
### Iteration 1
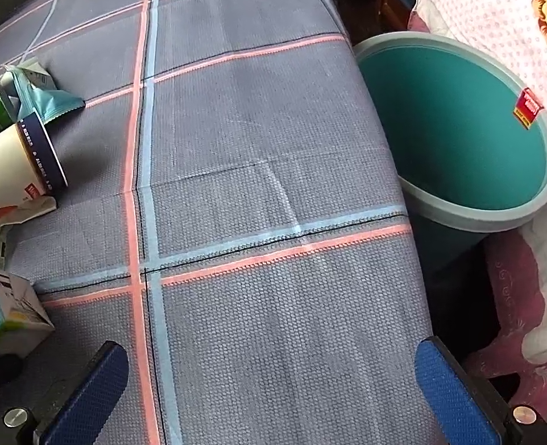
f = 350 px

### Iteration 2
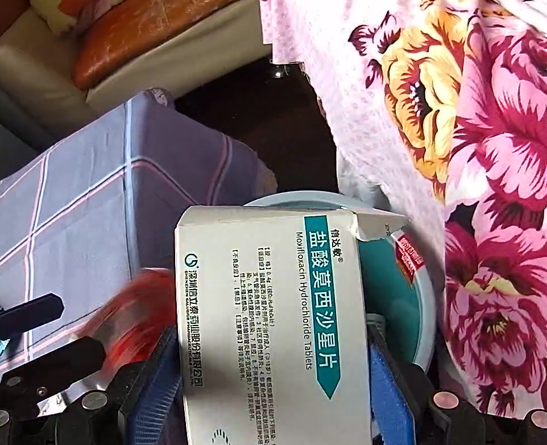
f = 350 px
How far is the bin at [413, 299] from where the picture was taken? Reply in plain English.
It's about 26.2cm away.
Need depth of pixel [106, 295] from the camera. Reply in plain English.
Depth: 27.0cm.
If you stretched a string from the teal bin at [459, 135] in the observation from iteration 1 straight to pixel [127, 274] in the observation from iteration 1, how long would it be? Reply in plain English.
Close to 41.4cm.
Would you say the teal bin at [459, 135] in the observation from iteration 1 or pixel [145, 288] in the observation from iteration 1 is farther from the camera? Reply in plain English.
That's the teal bin at [459, 135] in the observation from iteration 1.
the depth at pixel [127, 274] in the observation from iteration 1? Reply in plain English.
It's about 17.8cm away.
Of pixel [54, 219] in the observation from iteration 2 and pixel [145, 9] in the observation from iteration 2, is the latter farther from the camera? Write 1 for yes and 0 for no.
1
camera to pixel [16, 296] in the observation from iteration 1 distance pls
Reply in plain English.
Its depth is about 14.4cm.
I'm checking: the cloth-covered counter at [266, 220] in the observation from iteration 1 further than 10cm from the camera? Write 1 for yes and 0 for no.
1
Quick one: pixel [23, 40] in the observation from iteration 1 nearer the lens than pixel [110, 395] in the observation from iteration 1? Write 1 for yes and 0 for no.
0
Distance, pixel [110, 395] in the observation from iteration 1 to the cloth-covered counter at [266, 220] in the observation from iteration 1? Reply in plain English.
I'd say 11.7cm.
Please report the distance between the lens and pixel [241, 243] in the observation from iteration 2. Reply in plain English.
11.0cm from the camera.
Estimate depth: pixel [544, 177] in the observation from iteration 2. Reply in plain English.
Depth: 12.9cm.
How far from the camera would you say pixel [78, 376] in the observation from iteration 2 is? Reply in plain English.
Maybe 13.2cm.
